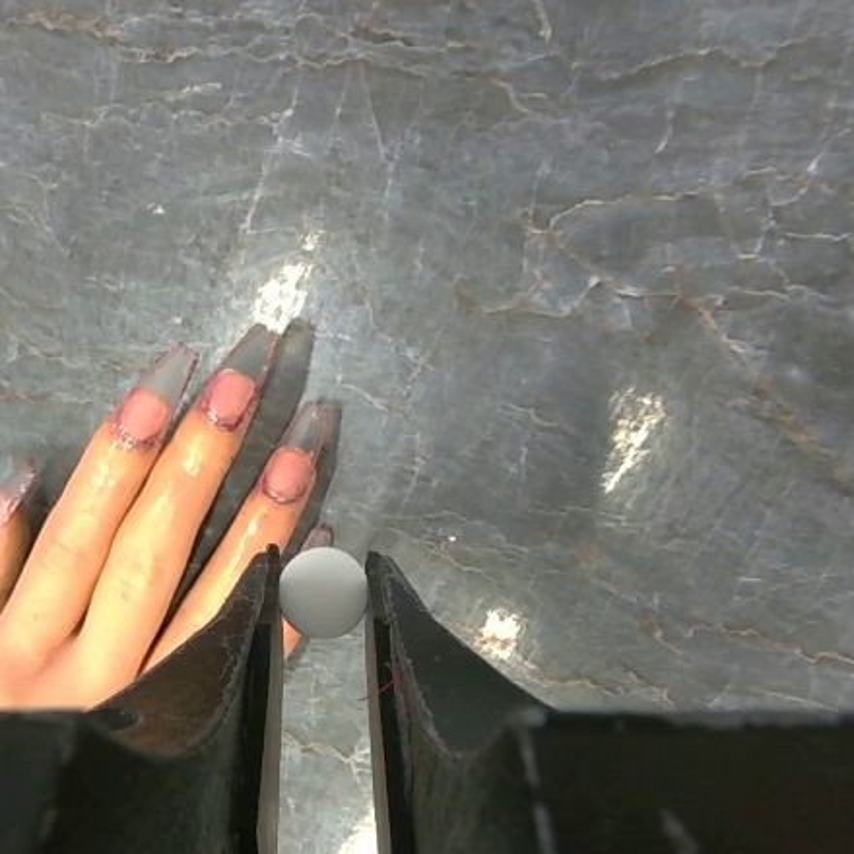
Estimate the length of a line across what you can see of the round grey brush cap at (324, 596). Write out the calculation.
Actual size ≈ 1.7 cm
Opposite edges: (324, 546), (324, 637)
Apparent size = 637 - 546 = 91 px
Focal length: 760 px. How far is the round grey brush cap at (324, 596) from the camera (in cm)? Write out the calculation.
Distance = focal length × actual size / apparent size = 760 × 1.7 / 91 = 14.2 cm
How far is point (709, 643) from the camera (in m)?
0.169
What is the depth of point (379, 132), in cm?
16.2
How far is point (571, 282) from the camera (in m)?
0.159
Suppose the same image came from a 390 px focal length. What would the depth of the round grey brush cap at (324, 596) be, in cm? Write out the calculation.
Distance = focal length × actual size / apparent size = 390 × 1.7 / 91 = 7.3 cm
